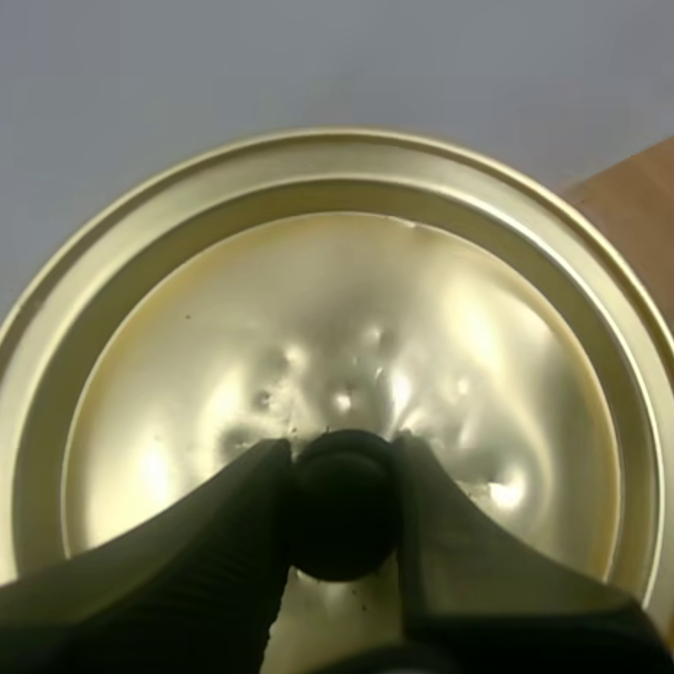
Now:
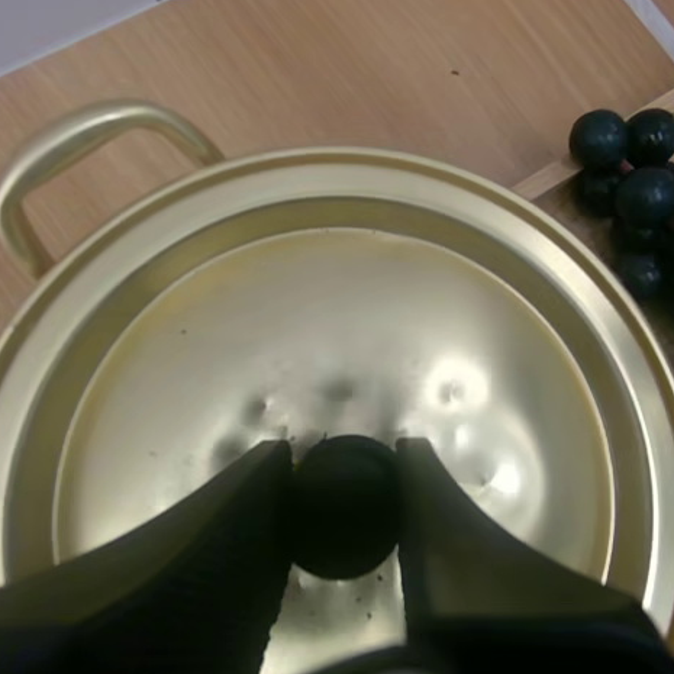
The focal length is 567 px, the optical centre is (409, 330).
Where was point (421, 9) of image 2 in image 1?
hidden
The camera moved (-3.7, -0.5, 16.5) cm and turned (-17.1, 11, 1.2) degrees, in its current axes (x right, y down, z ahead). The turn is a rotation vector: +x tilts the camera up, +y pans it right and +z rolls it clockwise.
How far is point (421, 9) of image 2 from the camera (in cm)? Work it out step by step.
Same point in image 1: hidden, so can't triangulate
Estimated depth: about 24.6 cm
